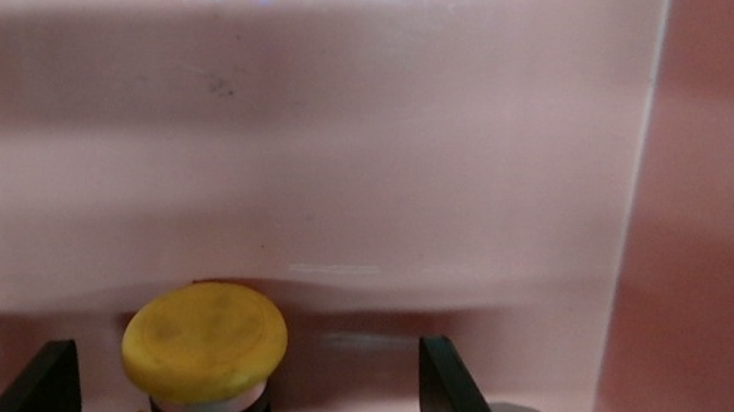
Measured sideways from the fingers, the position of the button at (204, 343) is 1 cm left.
